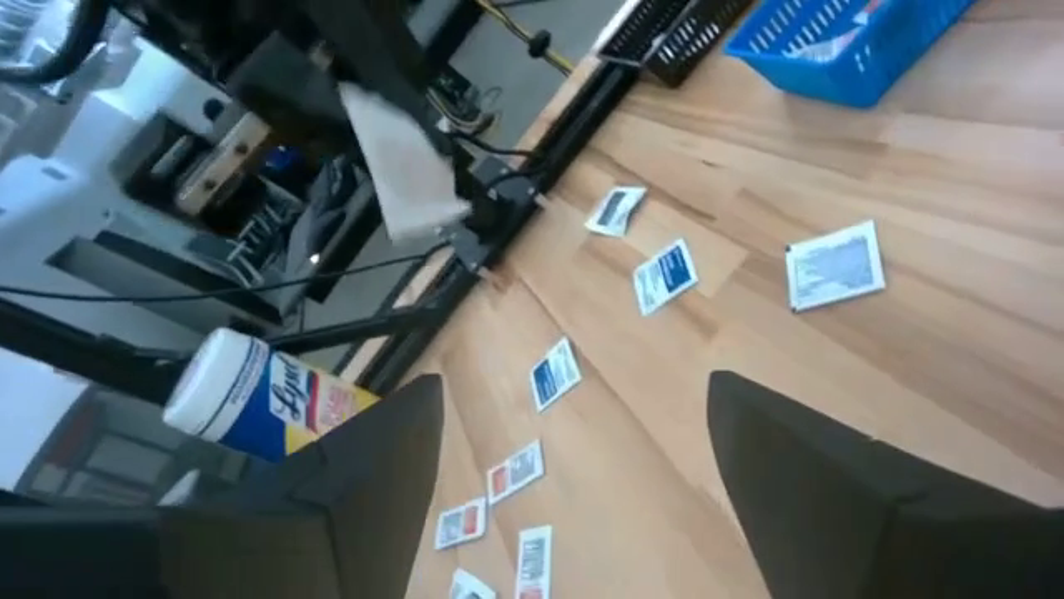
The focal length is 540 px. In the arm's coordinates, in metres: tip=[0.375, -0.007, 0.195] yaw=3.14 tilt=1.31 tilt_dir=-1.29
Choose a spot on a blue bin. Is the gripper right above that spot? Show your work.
Blue bin: at (848, 80)
Where the gripper would land: below the picture
Error right in the picture ~ 0.106 m
Error up in the picture ~ 0.270 m
Picture right, in the arm's axes = (cos(yaw), sin(yaw)) = (cos(3.14), sin(3.14)) = (-1.000, 0.002)
Picture up, in the arm's axes = (-sin(yaw), cos(yaw)) = (-0.002, -1.000)
Move = error right * picture right + error up * picture up = 0.106 * (-1.000, 0.002) + 0.270 * (-0.002, -1.000) = (-0.107, -0.270) m
Goal = tip + move = (0.375, -0.007) + (-0.107, -0.270) = (0.268, -0.277) m
Length of the move = sqrt((-0.107)**2 + (-0.270)**2) = 0.290 m
Lined up (within 0.02 m)? 0.290 >= 0.02, so no
